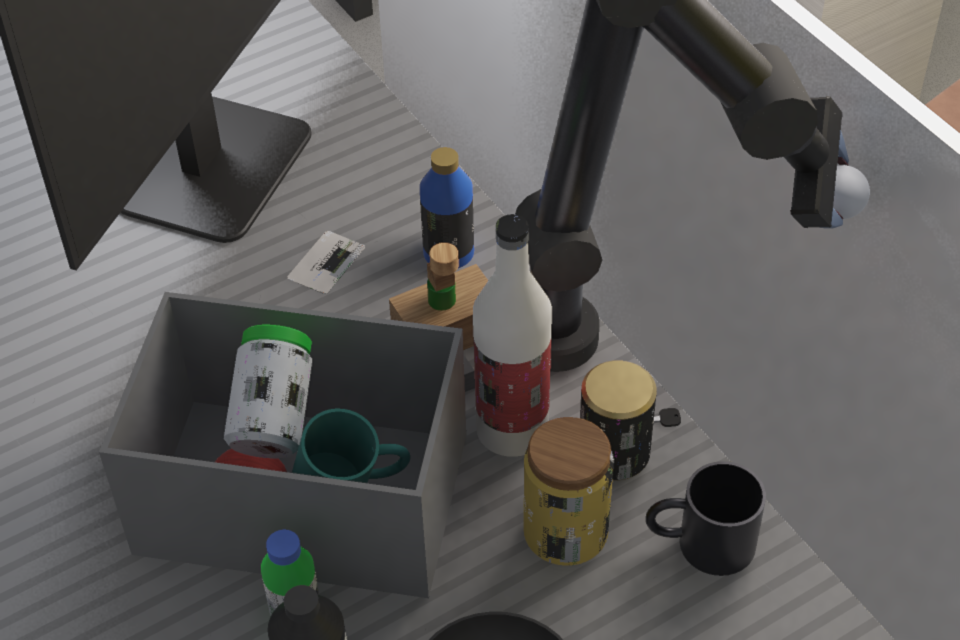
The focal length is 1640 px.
distance the jar at pixel <567, 491> to the key at pixel <668, 417>: 24 centimeters
Euclidean distance the spot at <609, 298> to the spot at <425, 589>: 95 centimeters
depth at the bottle at pixel <511, 346>: 156 centimeters
the jar at pixel <567, 491> camera range: 151 centimeters
